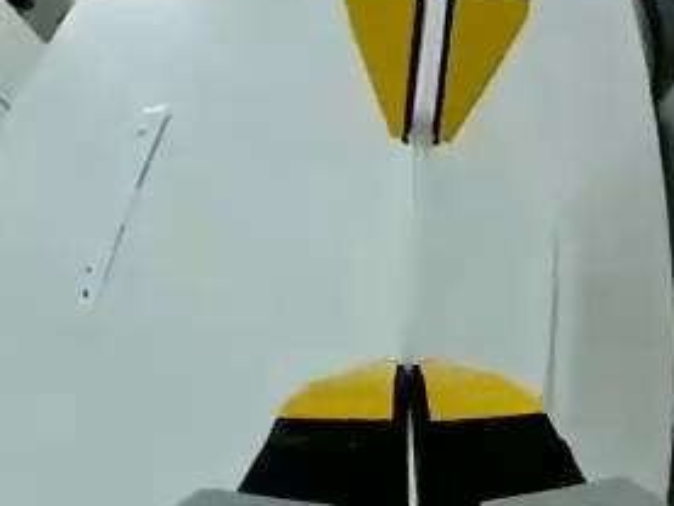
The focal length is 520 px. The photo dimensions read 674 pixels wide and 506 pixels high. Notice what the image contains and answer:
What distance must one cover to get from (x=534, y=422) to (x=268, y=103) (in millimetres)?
533

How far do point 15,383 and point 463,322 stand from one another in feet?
1.891

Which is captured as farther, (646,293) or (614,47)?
(614,47)

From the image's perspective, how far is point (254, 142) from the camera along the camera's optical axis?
550 mm

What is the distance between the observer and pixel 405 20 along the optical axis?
0.411 ft

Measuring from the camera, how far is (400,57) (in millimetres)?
131

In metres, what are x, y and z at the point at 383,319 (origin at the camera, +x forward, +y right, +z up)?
(0.405, 0.035, -0.053)

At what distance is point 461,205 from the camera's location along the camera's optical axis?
41.1cm

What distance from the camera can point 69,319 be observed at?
575 millimetres

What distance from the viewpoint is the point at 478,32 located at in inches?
4.80

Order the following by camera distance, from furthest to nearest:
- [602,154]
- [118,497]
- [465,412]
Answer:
[118,497], [602,154], [465,412]

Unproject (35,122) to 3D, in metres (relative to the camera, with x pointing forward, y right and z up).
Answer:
(0.858, -0.593, 0.211)

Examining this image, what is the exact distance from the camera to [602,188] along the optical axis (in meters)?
0.359

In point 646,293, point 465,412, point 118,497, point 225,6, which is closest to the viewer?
point 465,412

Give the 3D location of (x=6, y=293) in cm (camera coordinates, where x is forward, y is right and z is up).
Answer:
(67.1, -50.2, -9.3)

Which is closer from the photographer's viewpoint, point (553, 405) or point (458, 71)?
point (458, 71)

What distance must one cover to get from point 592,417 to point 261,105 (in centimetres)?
46.4

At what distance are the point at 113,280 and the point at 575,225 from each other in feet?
1.601

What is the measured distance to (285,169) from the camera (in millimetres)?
514

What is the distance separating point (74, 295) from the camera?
58.8 centimetres

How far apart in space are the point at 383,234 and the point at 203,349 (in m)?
0.200

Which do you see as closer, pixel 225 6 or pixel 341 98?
pixel 341 98

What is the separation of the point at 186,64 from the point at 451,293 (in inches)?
20.34
